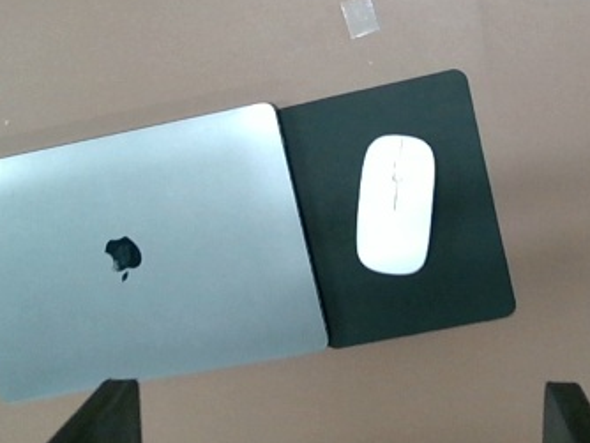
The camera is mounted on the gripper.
Does the hand's line of travel pass the white mouse at a distance of 5 cm or less? Write 1 for yes and 0 for no.
1
What is the forward (approach-axis) distance from the jaw tips to the white mouse? Answer in a sentence.
The white mouse lies ahead of the gripper tips, along the gripper axis, by 38.5 cm.
